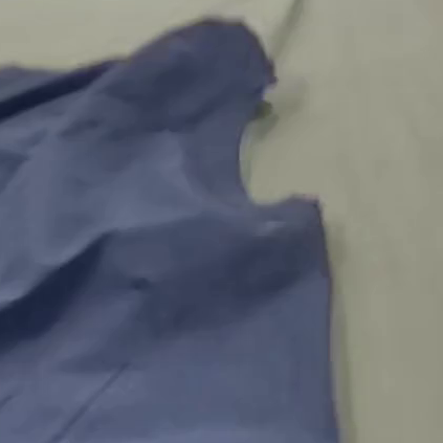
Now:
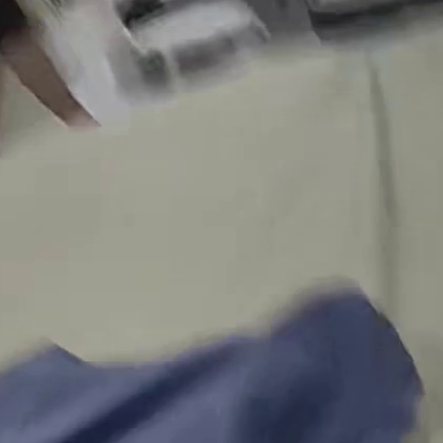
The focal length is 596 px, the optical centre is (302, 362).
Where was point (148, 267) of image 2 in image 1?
[93, 45]
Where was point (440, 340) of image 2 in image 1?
[302, 80]
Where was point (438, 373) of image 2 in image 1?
[295, 87]
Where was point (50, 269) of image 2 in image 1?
[12, 50]
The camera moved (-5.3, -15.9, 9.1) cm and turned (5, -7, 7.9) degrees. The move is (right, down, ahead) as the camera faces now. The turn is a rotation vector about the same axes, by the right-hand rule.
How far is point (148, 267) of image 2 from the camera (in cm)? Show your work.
Same point in image 1: (93, 45)
Lens distortion: too large to triangulate
Depth ≈ 45.8 cm
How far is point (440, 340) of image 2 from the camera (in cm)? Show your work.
Same point in image 1: (302, 80)
Lens distortion: too large to triangulate
Depth ≈ 32.9 cm
